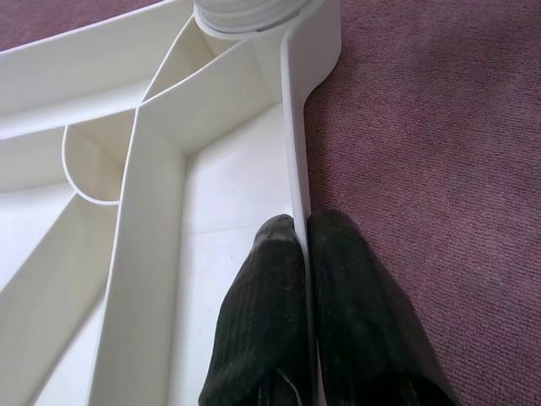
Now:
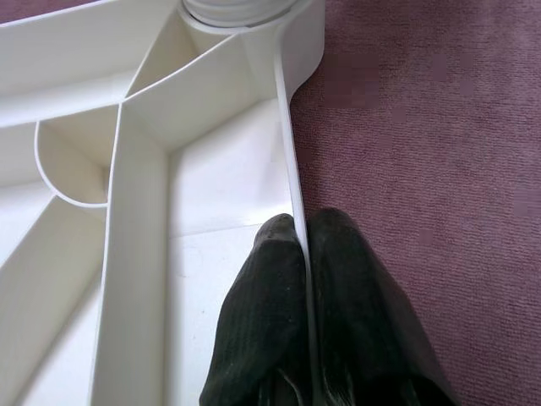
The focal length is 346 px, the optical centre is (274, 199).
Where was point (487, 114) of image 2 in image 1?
out of view
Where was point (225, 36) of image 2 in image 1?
moved
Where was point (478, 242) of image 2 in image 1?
out of view
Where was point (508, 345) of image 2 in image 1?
out of view
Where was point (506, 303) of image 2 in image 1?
out of view
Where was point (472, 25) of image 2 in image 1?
out of view
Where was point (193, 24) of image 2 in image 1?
moved
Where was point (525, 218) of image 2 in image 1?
out of view
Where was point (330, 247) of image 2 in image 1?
on the gripper
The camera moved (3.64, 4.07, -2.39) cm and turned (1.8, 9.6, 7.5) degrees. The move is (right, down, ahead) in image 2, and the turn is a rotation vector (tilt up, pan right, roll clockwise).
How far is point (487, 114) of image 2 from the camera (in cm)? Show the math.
Match in image 1: out of view, so can't triangulate
Depth ≈ 14.3 cm
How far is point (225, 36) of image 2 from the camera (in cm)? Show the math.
Match in image 1: it moved, so can't triangulate
Depth ≈ 13.5 cm
